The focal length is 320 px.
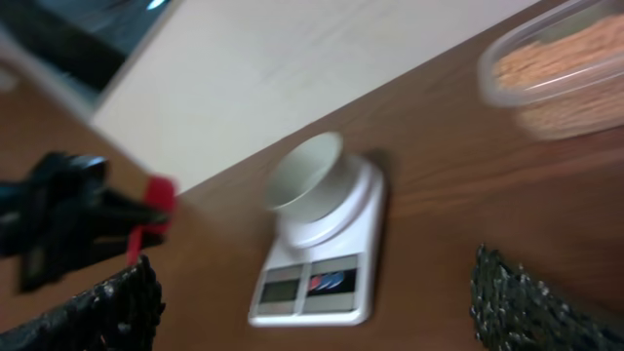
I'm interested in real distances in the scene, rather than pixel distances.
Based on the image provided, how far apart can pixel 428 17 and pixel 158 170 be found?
0.868 m

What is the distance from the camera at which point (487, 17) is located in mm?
491

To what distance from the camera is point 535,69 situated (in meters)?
0.263

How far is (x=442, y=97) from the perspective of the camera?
435 millimetres

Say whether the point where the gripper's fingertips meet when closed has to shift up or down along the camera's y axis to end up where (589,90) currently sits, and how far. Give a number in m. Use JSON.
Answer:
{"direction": "up", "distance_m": 0.096}

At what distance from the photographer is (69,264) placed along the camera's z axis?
246 millimetres

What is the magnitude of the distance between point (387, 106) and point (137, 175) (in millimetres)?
846

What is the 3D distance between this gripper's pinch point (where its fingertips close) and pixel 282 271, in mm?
281

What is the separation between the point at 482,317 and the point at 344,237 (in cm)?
24.8

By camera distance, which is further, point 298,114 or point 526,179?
point 298,114

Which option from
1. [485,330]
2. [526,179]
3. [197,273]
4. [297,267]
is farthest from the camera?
[197,273]

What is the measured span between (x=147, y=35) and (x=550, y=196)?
0.761 m

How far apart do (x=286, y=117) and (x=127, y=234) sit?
19.62 inches

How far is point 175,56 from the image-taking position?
69.4 centimetres

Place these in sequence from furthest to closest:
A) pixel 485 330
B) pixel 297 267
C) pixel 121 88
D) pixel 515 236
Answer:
pixel 121 88 → pixel 297 267 → pixel 515 236 → pixel 485 330

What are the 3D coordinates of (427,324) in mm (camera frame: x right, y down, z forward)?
(89, 112, 235)

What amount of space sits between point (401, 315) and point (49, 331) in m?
0.244

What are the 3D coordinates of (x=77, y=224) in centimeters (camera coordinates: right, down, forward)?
(-17.7, 3.9, 23.9)

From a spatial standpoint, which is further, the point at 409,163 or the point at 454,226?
the point at 409,163

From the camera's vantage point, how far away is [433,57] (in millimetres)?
552

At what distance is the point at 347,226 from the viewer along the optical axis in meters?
0.338

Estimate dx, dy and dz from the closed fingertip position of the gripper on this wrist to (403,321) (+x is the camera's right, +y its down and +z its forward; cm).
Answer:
(7.5, 8.2, 15.5)

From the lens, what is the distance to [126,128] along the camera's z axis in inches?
35.66

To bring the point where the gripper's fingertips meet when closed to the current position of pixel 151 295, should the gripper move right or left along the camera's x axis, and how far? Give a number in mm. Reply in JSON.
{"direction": "left", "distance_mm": 46}

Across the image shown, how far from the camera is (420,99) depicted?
18.39 inches

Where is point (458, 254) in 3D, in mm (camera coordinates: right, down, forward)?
(122, 66, 258)

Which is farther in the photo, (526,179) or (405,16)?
(405,16)
